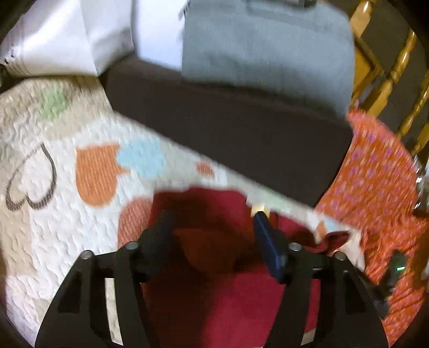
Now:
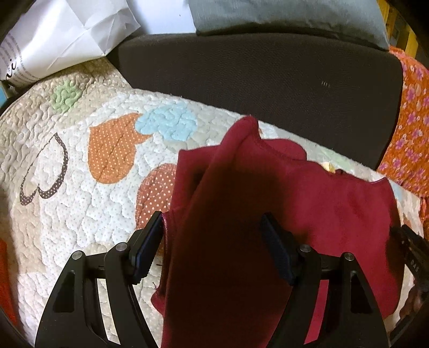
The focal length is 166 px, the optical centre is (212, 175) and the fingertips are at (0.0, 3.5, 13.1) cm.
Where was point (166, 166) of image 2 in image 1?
[140, 199]
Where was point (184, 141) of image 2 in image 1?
[154, 179]
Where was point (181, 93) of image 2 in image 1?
[154, 125]
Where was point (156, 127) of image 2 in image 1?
[134, 163]
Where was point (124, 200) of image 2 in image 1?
[109, 222]
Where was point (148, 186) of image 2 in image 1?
[127, 214]
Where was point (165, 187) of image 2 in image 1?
[140, 216]
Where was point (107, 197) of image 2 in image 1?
[93, 218]
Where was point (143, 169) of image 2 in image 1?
[123, 199]
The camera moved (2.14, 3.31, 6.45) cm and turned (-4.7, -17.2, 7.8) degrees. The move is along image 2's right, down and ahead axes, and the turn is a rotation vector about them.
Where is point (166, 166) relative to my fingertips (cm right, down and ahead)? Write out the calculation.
Same point in image 1: (140, 199)
Lens distortion: too large to triangulate
Depth ≈ 17.4 cm
Right of the camera ≈ -5.0 cm
Down from the camera ≈ -1.0 cm
From the fingertips = (right, down, depth) - fingertips = (-5.0, -1.0, 17.4) - (0.0, 3.5, 13.1) = (-5.0, -4.5, 4.3) cm
Between the fingers? no
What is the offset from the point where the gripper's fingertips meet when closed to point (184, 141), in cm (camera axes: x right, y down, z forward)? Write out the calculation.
Same point in image 1: (154, 179)
Lens distortion: small
With the camera's turn undone = (154, 179) rotated by (4.7, 17.2, -7.8) degrees = (206, 170)
Shift in y = 170 - 141 = 29 px
Pixels from centre = 170 - 175 = -5 px
Depth = (focal length · move down - pixels from centre · move ahead) / shift = (166 · 3.31 - (-5) · 6.45) / 29 = (549.46 - (-32.25)) / 29 = 581.71 / 29 = 20.1 cm
Right of the camera = (x - centre x) · depth / focal length = (184 - 212) · 20.1 / 166 = -3.4 cm
Down from the camera = (y - centre y) · depth / focal length = (141 - 175) · 20.1 / 166 = -4.1 cm
From the fingertips = (right, down, depth) - fingertips = (-3.4, -4.1, 20.1) - (0.0, 3.5, 13.1) = (-3.4, -7.6, 7.0) cm
Between the fingers? no
